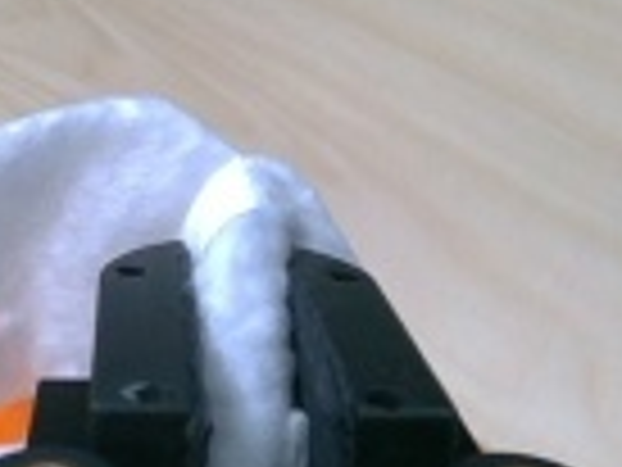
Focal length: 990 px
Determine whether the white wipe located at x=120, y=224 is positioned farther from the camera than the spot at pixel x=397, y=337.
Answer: yes
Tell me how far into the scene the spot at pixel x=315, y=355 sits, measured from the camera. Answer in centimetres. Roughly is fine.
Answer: 9 cm
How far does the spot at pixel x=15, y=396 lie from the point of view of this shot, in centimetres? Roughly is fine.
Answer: 12 cm
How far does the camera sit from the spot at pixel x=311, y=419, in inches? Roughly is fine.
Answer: 3 in
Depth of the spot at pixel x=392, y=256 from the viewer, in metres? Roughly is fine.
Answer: 0.28 m
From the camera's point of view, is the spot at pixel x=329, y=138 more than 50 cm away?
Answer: no
